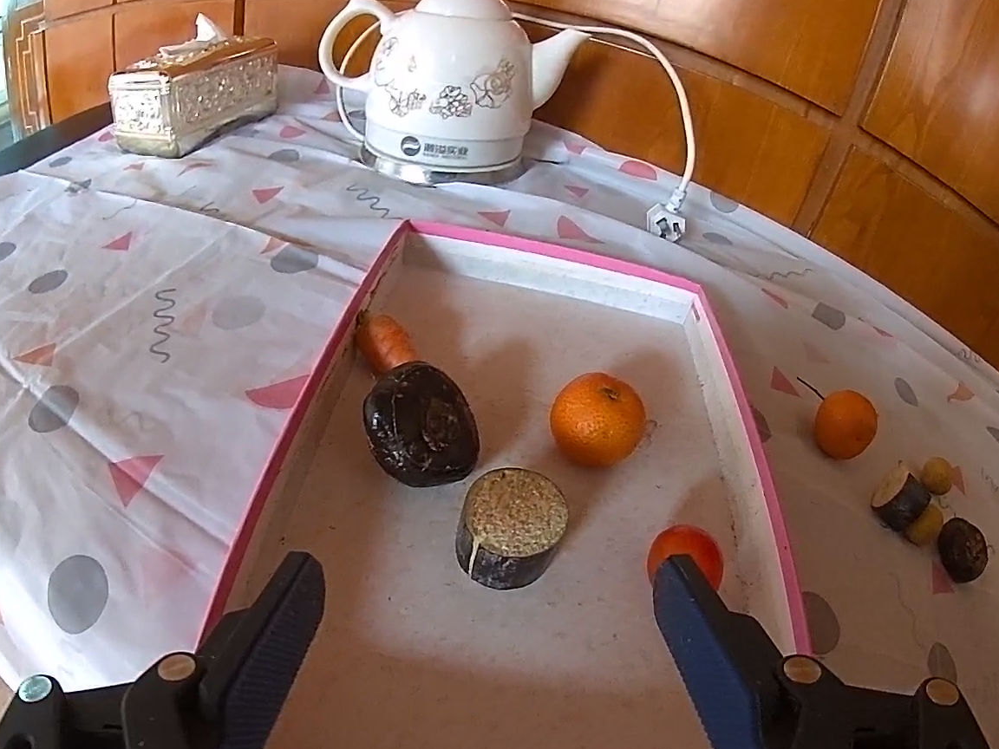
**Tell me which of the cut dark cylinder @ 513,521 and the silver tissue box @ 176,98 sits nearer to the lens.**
cut dark cylinder

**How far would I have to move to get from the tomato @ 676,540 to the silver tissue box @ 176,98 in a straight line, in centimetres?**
54.4

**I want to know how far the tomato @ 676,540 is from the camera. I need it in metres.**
0.178

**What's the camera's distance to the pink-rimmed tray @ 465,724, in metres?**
0.143

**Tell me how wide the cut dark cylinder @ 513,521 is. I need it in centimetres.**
3.2

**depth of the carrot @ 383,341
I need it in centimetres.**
23.1

